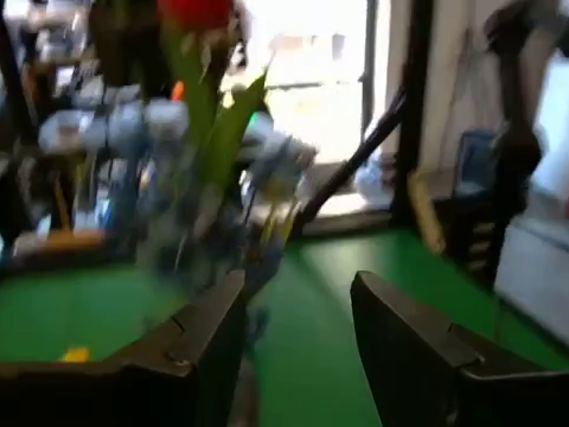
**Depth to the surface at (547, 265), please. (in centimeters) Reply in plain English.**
The surface at (547, 265) sits 226.3 centimeters from the camera.

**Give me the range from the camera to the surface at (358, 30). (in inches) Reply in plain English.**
The estimated depth of the surface at (358, 30) from the camera is 103.6 inches.

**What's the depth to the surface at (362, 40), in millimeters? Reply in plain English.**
The surface at (362, 40) appears at a camera distance of 2659 millimeters.

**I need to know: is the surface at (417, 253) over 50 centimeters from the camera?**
Yes.

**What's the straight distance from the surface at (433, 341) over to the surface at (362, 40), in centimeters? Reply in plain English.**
The surface at (433, 341) and the surface at (362, 40) are 290.2 centimeters apart.

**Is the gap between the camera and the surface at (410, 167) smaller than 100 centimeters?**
Yes.

